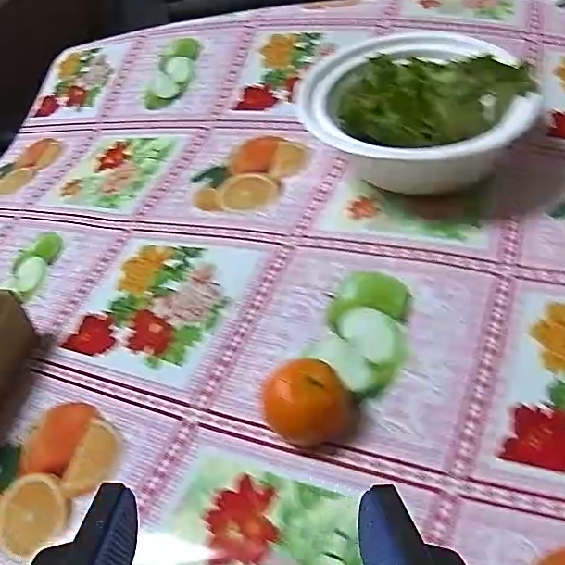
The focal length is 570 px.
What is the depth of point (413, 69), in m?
0.312
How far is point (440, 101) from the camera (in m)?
0.293
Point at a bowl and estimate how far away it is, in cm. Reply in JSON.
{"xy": [452, 166], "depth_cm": 27.8}
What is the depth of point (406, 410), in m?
0.237
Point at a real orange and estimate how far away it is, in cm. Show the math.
Location: (308, 405)
Opposite edges: (264, 414), (348, 389)
Size in pixels = √((348 - 264)² + (414 - 389)²) = 88 px
Actual size ≈ 3.5 cm
Depth = focal length × actual size / size in pixels = 570 × 3.5 / 88 = 22.7 cm
